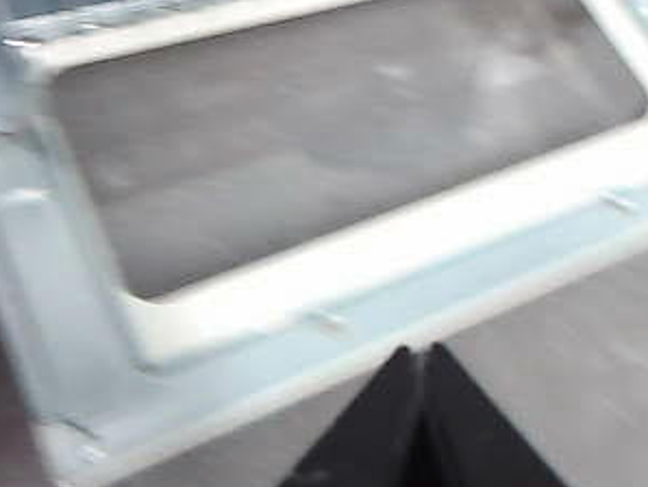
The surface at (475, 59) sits 16.9 in from the camera.
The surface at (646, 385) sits 14.7 in from the camera.
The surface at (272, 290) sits 12.3 in from the camera.
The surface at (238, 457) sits 13.0 in from the camera.
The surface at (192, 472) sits 12.8 in from the camera.
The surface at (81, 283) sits 11.8 in from the camera.
